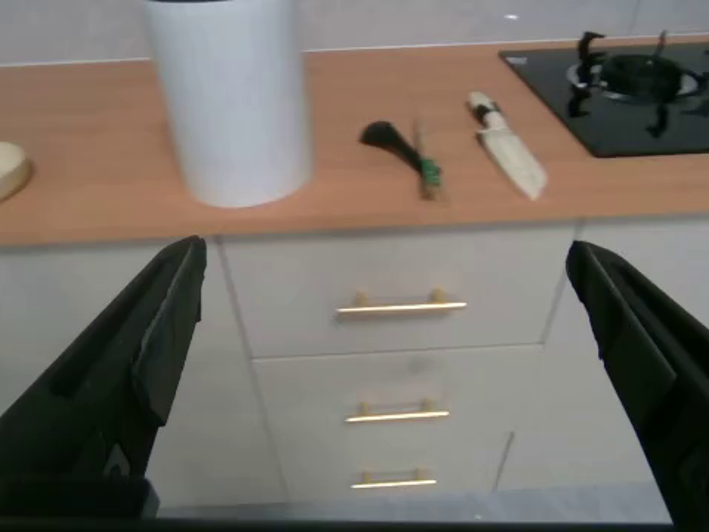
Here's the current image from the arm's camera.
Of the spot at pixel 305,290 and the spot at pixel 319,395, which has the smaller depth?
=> The spot at pixel 305,290.
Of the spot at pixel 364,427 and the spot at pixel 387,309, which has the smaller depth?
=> The spot at pixel 387,309.
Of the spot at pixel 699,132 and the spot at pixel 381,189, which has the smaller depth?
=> The spot at pixel 381,189.
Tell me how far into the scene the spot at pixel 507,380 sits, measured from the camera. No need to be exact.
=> Roughly 66 cm.
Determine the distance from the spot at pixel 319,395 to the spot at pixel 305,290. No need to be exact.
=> Roughly 19 cm.
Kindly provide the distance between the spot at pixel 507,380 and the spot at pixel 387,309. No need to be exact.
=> Roughly 24 cm.
